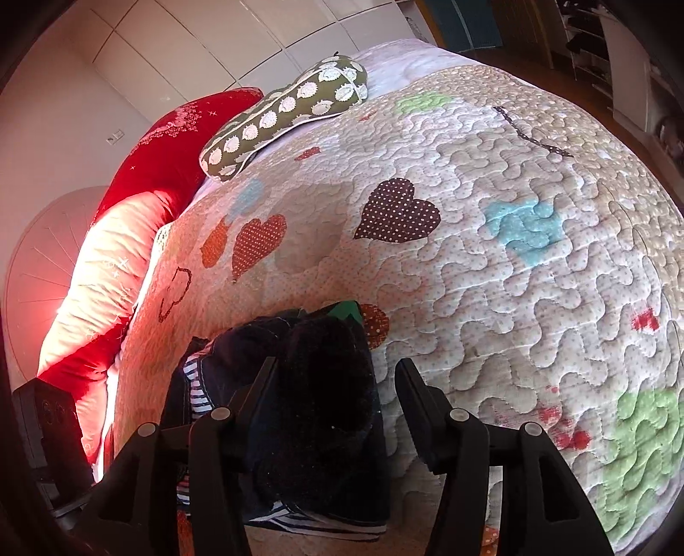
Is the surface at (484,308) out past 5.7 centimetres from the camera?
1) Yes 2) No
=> 1
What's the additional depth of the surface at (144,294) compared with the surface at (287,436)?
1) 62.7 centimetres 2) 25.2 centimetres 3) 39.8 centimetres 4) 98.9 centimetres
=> 3
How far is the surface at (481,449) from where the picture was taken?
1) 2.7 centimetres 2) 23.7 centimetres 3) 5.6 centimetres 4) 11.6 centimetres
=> 3
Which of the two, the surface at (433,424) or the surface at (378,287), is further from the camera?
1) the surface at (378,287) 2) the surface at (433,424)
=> 1
